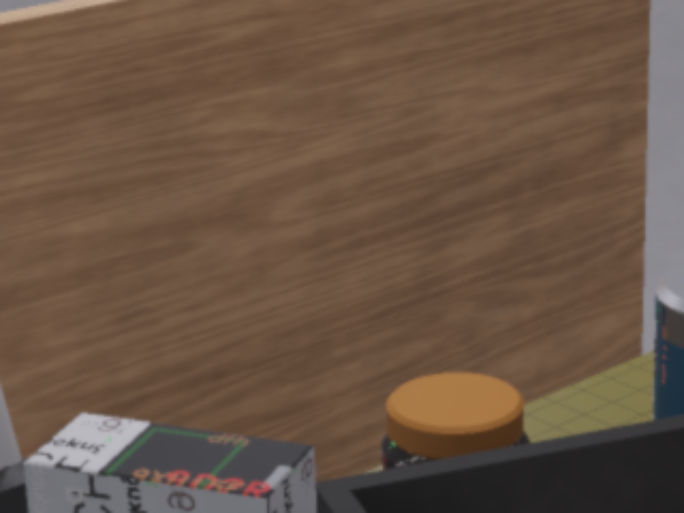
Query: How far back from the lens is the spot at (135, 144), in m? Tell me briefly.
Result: About 1.26 metres from the camera.
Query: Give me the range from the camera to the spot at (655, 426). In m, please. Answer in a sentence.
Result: I'd say 0.82 metres.
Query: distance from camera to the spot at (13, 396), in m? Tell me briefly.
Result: 1.25 metres, roughly.
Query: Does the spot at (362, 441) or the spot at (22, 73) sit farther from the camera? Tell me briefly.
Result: Farther: the spot at (362, 441)
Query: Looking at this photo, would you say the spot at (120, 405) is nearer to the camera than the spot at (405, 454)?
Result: No
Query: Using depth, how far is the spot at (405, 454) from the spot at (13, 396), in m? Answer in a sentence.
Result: The distance is about 0.47 metres.
